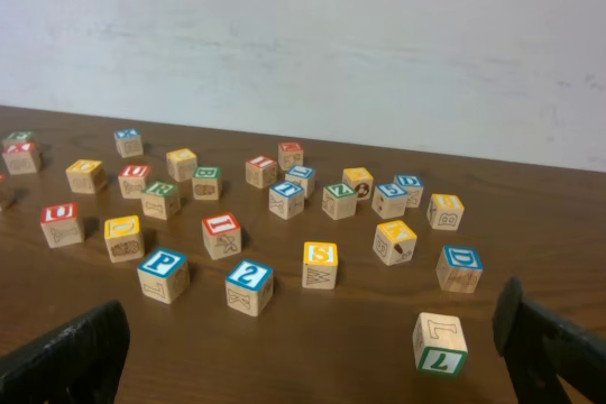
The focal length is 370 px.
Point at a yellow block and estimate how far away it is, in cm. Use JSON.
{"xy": [121, 226], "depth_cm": 34.0}
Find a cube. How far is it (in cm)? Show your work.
Location: (438, 337)
Endpoints: (436, 374), (443, 316)
Size in the image = √((443 − 436)² + (374 − 316)²) = 58 px
Physical size ≈ 4.2 cm
Depth = focal length × physical size ÷ size in the image = 370 × 4.2 ÷ 58 = 26.8 cm
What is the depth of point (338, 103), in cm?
58.5
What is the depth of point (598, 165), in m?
0.582
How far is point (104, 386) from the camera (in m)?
0.083
